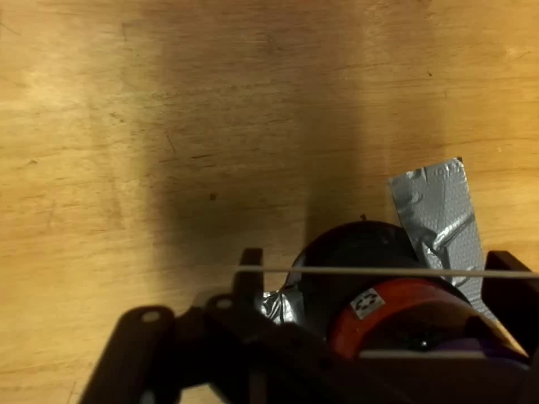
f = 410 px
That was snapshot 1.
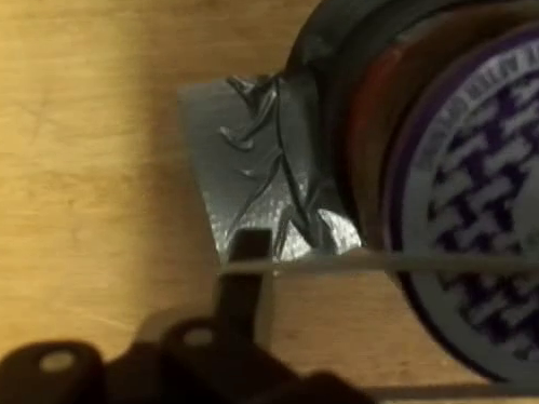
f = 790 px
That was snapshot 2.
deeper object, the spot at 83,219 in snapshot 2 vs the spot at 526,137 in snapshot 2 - The spot at 83,219 in snapshot 2
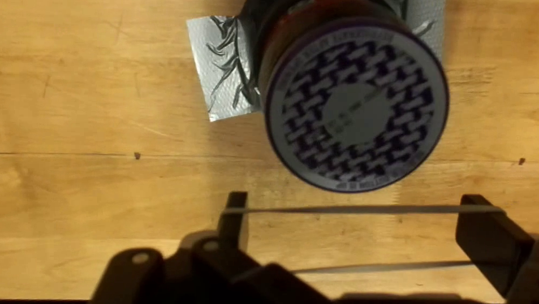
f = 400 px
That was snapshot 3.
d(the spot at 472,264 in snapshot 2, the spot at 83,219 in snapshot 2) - 17 cm
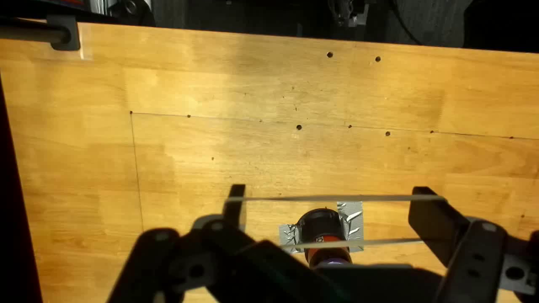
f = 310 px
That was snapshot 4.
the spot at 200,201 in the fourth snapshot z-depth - 60 cm
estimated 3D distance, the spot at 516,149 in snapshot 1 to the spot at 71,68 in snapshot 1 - 26 cm
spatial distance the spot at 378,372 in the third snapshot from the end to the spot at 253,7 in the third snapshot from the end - 13 cm
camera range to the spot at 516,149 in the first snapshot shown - 25 cm
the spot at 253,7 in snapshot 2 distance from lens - 25 cm
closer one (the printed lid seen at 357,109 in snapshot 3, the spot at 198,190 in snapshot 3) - The printed lid seen at 357,109 in snapshot 3
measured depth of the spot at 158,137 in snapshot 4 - 56 cm
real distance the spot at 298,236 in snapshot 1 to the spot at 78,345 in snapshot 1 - 15 cm
